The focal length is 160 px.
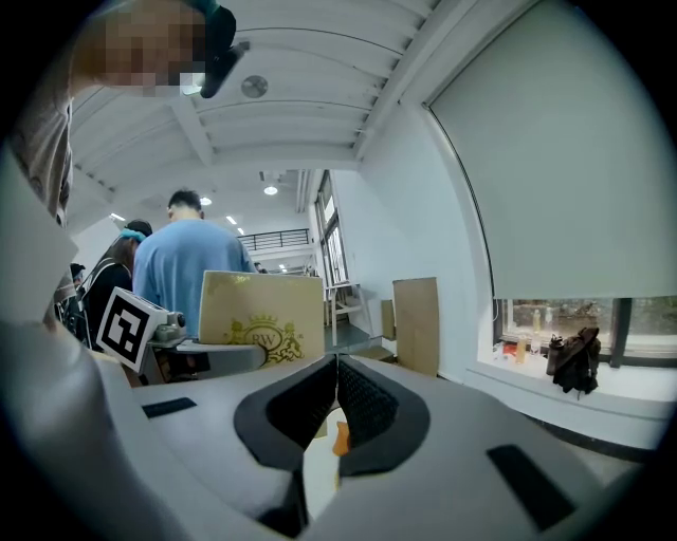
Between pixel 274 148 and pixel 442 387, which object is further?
pixel 274 148

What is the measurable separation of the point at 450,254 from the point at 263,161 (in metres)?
2.27

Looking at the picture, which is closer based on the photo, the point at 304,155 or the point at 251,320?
the point at 251,320

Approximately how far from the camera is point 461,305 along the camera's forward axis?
1.00m

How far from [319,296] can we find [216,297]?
127mm

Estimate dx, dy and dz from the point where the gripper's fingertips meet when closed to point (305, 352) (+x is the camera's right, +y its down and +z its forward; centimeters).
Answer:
(-3.5, 4.3, 8.0)

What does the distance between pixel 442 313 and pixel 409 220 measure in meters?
0.91

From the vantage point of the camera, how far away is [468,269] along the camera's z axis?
0.93 m

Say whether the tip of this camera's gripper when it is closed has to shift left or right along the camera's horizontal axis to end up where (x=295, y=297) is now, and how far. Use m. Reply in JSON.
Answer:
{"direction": "left", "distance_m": 0.047}

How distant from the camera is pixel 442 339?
1.19 m

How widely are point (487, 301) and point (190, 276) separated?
170.8 centimetres

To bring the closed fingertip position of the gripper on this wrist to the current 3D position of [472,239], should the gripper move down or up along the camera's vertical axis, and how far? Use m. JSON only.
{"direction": "up", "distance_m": 0.308}

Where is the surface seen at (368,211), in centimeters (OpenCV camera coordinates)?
(42.2, -91.5, 215.9)

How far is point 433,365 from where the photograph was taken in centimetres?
125.5

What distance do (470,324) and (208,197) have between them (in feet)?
26.02

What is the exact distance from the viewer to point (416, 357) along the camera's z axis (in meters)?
1.46

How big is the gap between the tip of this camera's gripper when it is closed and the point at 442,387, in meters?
0.07

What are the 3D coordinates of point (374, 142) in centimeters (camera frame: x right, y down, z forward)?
(45.3, -169.0, 163.6)

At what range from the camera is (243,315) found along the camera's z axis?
0.548 feet

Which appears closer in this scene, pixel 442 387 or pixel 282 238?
pixel 442 387

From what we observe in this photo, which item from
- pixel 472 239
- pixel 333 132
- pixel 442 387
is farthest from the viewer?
pixel 333 132

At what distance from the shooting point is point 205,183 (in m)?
4.23

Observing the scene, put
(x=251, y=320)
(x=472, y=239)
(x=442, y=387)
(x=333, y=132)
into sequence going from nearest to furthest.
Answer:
(x=442, y=387) → (x=251, y=320) → (x=472, y=239) → (x=333, y=132)

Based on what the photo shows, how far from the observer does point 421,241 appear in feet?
4.38

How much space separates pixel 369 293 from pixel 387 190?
149.4cm

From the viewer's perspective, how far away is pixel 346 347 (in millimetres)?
1908

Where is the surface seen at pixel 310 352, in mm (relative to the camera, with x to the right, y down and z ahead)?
(-36, 97, 189)
